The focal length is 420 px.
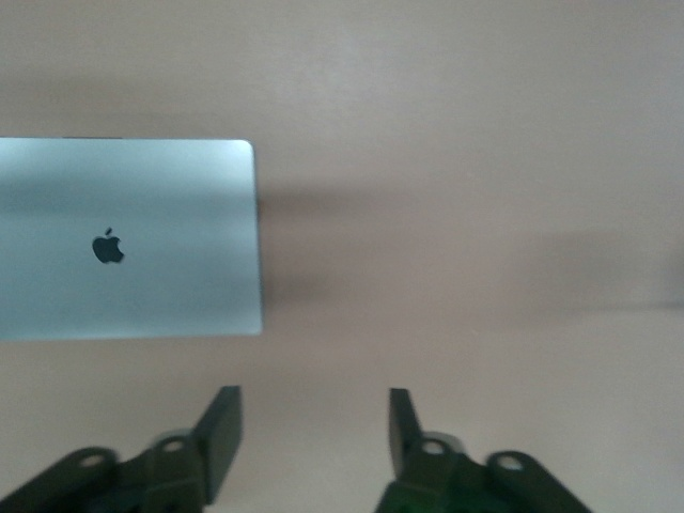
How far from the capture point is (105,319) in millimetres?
447

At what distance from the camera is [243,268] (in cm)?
44.3

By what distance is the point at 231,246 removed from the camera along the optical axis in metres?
0.434

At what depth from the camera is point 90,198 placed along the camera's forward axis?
0.407 metres

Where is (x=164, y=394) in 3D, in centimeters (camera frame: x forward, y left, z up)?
(48.9, 21.5, -16.3)

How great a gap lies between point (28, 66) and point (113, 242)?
0.173 meters

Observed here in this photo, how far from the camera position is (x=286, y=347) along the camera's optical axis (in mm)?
485

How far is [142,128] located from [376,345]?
1.123ft

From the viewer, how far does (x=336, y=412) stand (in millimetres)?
519

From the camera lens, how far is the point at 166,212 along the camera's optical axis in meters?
0.417

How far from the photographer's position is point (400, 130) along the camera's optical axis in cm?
42.2

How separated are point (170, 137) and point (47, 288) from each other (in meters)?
0.209

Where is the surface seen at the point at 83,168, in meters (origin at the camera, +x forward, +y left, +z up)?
(0.397, 0.253, 0.087)

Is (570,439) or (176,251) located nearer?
(176,251)

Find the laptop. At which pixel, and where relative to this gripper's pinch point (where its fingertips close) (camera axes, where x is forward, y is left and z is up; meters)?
[128,241], offset (0.259, 0.211, 0.077)

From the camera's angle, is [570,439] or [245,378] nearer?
[245,378]

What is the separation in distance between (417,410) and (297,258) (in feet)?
0.864

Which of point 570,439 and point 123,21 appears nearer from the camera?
point 123,21
